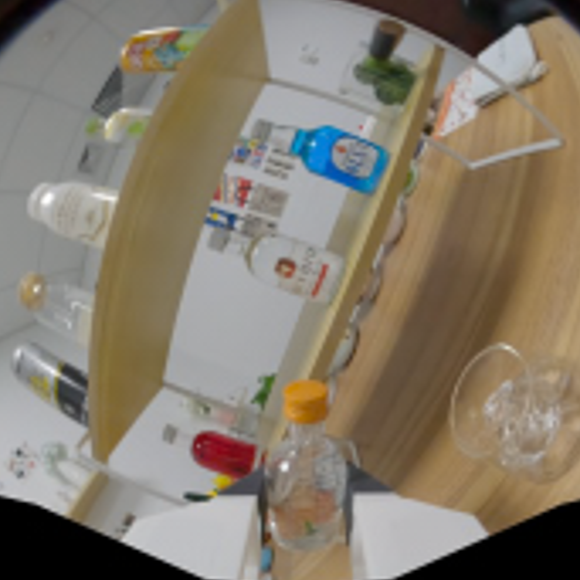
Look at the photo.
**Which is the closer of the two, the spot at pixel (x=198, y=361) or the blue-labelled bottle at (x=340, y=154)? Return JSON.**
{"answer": "blue-labelled bottle at (x=340, y=154)"}

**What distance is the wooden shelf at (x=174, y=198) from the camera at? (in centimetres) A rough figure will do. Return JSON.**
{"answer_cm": 25}

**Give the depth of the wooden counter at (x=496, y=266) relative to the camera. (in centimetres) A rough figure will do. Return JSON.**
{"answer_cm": 25}

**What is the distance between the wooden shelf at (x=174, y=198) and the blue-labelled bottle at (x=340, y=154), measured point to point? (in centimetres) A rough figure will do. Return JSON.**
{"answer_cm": 16}

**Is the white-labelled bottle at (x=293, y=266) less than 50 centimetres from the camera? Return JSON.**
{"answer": true}

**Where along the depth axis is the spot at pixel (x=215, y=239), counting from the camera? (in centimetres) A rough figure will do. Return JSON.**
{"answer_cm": 21}

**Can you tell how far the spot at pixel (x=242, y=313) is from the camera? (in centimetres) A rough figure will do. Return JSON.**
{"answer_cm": 209}

